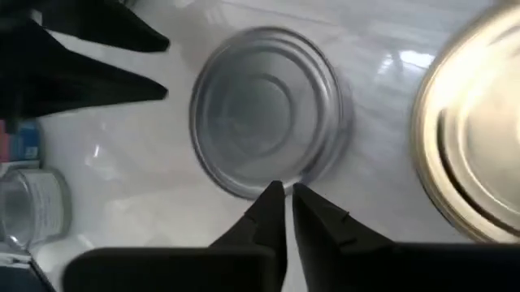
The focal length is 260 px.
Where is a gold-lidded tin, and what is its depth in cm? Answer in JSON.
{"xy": [479, 129], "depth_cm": 11.2}
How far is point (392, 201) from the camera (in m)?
0.129
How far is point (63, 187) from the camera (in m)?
0.280
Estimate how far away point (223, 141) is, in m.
0.153
